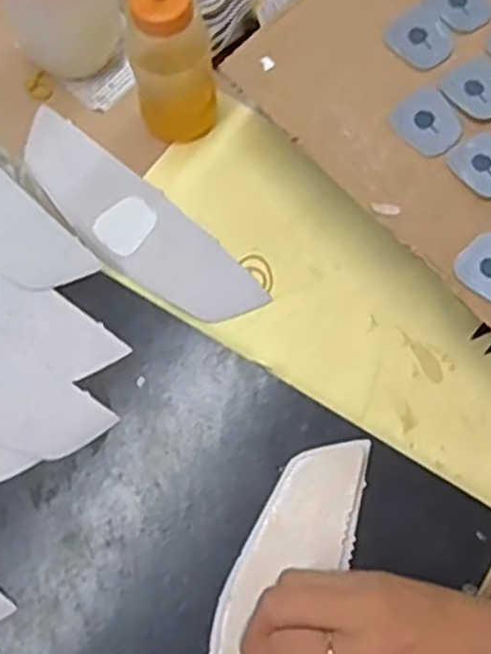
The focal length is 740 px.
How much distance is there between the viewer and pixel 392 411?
0.45m

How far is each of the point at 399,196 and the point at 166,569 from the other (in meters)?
0.24

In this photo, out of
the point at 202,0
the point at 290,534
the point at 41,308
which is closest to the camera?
the point at 290,534

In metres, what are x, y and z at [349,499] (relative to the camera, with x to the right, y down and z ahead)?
(0.057, 0.094, 0.404)

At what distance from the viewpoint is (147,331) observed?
44.3 cm

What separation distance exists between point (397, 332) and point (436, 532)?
123 mm

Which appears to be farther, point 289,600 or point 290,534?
point 290,534

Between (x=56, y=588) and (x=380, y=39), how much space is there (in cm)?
36.5

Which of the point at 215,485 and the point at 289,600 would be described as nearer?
the point at 289,600

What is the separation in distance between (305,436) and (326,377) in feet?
0.15

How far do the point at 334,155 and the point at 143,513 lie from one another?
229mm

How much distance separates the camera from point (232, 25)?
1.613 feet

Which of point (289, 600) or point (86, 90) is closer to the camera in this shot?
point (289, 600)

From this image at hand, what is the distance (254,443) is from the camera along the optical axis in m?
0.42

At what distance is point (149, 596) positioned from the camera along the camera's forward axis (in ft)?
1.30

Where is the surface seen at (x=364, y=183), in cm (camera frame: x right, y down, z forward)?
(6.8, -8.2, 42.3)

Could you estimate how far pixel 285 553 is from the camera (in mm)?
392

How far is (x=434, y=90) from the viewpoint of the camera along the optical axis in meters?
0.43

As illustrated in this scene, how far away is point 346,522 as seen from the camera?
1.313ft

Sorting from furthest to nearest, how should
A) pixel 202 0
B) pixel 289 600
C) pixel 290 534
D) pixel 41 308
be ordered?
pixel 202 0
pixel 41 308
pixel 290 534
pixel 289 600

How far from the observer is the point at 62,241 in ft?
1.49

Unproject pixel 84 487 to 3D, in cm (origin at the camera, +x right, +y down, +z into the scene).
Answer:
(-9.0, 9.0, 41.6)

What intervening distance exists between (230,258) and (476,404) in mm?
177
